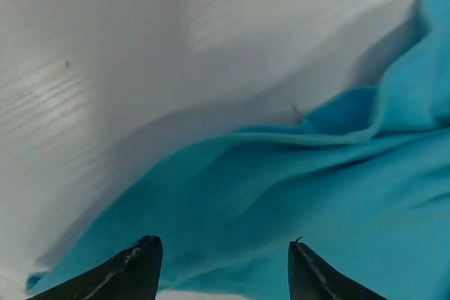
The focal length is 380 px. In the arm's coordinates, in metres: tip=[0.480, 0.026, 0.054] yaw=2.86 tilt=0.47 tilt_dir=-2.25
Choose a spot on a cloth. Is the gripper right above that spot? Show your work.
Cloth: at (411, 180)
Going straight down, the gripper lands at: (213, 219)
Gap right in the picture ≈ 0.093 m
Gap up in the picture ≈ 0.013 m
Picture right, in the arm's axes = (cos(yaw), sin(yaw)) = (cos(2.86), sin(2.86)) = (-0.961, 0.278)
Picture up, in the arm's axes = (-sin(yaw), cos(yaw)) = (-0.278, -0.961)
Move = gap right · picture right + gap up · picture up = 0.093 · (-0.961, 0.278) + 0.013 · (-0.278, -0.961) = (-0.093, 0.013) m
New position = tip + move = (0.480, 0.026) + (-0.093, 0.013) = (0.387, 0.039) m
Length of the move = √((-0.093)² + 0.013²) = 0.094 m
Lined up (within 0.02 m)? 0.094 ≥ 0.02, so no
